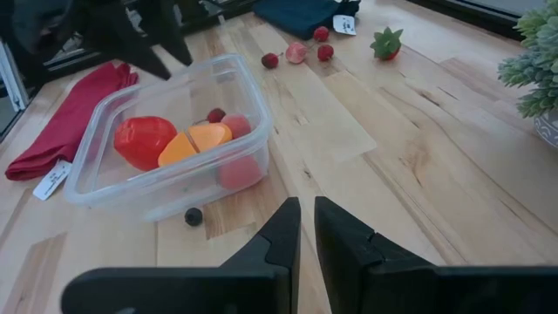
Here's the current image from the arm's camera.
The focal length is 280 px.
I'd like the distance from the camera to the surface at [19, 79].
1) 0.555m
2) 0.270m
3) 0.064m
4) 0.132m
1
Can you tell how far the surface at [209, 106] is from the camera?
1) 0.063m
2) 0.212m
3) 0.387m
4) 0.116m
3
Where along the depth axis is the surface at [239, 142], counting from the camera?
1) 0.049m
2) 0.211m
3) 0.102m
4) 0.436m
2
